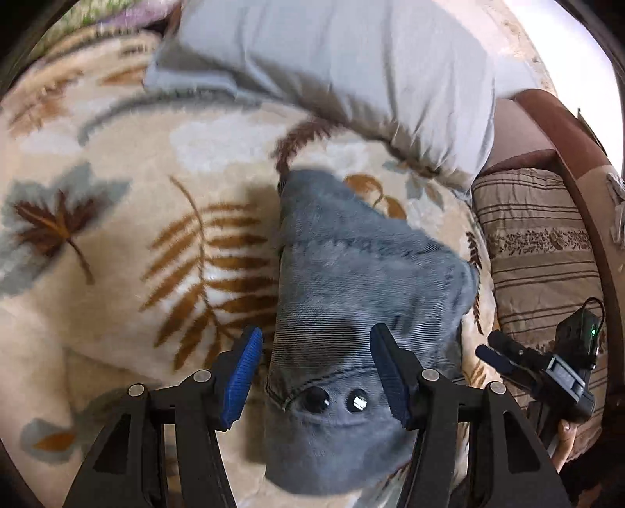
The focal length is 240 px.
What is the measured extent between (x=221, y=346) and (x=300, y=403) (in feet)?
0.241

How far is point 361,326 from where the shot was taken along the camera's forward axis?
0.128 metres

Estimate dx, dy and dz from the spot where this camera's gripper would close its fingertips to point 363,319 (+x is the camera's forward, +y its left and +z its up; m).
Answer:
(0.000, -0.028, 0.003)

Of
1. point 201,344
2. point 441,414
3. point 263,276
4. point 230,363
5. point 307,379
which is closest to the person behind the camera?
point 441,414

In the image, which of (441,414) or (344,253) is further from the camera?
(344,253)

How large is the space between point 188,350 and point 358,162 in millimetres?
301

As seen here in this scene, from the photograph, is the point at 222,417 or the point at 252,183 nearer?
the point at 222,417

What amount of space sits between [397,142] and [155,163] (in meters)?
0.327

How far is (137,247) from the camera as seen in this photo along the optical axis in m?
0.142

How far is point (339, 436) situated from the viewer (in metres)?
0.104

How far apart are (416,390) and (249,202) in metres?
0.190

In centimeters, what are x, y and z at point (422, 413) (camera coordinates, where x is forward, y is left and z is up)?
(6.2, -3.5, -4.8)

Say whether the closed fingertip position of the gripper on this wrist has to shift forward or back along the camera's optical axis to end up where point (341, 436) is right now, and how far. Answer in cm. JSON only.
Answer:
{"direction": "back", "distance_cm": 2.6}

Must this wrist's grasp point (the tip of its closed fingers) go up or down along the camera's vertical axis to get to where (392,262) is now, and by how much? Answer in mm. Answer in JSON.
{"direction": "up", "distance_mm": 35}

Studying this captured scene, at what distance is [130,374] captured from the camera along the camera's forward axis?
0.108 metres

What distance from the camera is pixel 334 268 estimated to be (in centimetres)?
14.1

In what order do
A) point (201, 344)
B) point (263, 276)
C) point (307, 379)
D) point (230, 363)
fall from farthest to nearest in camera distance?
1. point (263, 276)
2. point (201, 344)
3. point (307, 379)
4. point (230, 363)

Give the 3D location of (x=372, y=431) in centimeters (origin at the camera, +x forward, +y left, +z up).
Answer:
(11.2, -3.4, -9.5)

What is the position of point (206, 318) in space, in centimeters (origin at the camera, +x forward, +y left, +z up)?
(15.2, 7.3, -3.8)

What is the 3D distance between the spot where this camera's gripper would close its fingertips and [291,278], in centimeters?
3.0

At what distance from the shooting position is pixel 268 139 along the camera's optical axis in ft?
0.835

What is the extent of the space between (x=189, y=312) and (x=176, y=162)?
137 millimetres

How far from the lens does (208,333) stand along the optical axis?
0.489 ft

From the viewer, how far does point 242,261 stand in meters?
0.182

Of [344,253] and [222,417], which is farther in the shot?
[344,253]

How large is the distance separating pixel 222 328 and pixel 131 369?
0.235 ft

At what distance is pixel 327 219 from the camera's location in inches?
6.09
